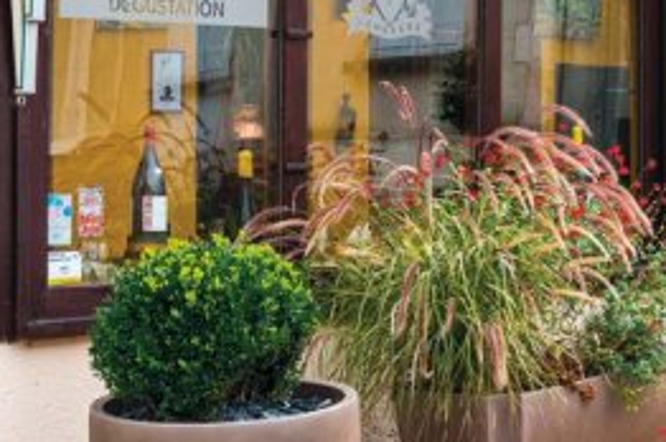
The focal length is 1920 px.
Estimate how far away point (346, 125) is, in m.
7.766
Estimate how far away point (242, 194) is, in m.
7.328
